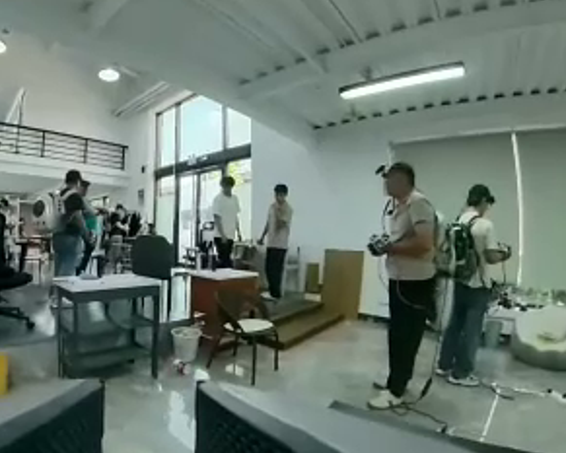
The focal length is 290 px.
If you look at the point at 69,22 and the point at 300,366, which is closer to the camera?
the point at 69,22

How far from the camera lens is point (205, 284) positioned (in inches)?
107.45

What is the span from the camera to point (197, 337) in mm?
2385

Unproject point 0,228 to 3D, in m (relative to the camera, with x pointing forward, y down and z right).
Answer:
(1.789, -0.015, -2.427)

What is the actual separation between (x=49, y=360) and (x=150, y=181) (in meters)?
5.581

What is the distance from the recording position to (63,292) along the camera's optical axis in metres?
1.512

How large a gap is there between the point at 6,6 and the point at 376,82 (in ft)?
10.620

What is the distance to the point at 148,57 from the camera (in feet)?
7.566

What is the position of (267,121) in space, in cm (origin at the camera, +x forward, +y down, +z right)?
(402.5, -141.1, -15.3)

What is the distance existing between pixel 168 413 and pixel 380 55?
3.384 m

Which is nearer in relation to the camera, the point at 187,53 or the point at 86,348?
the point at 86,348

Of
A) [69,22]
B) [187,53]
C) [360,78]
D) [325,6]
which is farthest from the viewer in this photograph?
[360,78]

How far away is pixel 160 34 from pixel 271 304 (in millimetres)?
3383

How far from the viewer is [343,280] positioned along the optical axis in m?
4.826

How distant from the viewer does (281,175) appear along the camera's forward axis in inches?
217.32

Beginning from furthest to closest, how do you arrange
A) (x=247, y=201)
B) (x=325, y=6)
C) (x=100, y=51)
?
(x=247, y=201) → (x=325, y=6) → (x=100, y=51)

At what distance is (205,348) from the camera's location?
265.2cm

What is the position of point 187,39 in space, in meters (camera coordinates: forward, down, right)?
(2.443, -1.766, -0.745)

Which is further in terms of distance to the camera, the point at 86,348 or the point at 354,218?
the point at 354,218

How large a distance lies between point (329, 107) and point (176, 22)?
2661mm

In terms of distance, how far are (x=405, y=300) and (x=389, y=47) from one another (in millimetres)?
2165

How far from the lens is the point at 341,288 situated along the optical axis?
481.4 cm

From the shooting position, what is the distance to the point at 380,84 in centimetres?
294.4
